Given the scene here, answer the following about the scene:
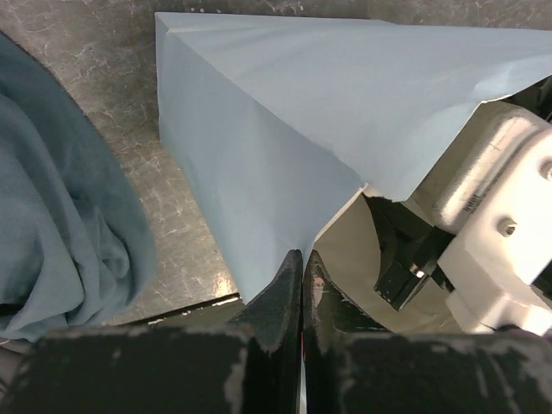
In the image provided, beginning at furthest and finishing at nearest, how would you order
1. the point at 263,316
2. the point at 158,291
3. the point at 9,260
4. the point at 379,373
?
the point at 158,291, the point at 9,260, the point at 263,316, the point at 379,373

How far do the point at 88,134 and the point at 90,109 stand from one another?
0.065 ft

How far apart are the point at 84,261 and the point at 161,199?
0.358ft

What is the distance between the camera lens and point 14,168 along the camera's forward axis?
210 mm

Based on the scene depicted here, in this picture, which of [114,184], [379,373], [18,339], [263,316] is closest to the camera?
[379,373]

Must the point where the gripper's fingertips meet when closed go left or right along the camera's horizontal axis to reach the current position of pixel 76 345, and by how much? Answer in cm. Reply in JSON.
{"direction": "left", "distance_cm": 2.8}

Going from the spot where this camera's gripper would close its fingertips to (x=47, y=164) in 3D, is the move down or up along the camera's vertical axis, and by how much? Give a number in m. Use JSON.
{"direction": "up", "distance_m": 0.045}

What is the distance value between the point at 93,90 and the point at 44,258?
0.449 feet

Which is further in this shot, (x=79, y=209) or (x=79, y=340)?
(x=79, y=209)

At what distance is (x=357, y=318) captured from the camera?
0.079 metres

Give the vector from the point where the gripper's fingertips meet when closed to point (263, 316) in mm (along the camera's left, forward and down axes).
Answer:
(14, -67, 5)

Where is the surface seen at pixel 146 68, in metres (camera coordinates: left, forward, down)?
(0.102, 0.303, -0.109)

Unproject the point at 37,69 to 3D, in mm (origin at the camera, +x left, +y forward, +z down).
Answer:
(161, 267, -94)

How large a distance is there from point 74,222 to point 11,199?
4.3 centimetres

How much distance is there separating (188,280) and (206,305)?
4.4cm

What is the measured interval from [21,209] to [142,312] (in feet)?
0.704

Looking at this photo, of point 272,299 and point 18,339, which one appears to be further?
point 18,339

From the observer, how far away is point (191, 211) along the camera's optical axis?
1.222 ft

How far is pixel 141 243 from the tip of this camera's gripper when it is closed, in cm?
23.2

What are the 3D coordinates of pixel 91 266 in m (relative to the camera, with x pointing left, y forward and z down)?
(0.124, 0.262, 0.041)

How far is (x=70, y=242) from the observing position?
0.246m

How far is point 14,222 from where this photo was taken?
213mm

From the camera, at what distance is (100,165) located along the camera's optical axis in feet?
1.012

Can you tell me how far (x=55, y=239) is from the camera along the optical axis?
0.229 m

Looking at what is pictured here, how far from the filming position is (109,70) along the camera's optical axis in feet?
0.963

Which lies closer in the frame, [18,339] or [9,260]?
[9,260]

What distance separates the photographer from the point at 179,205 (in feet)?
1.198
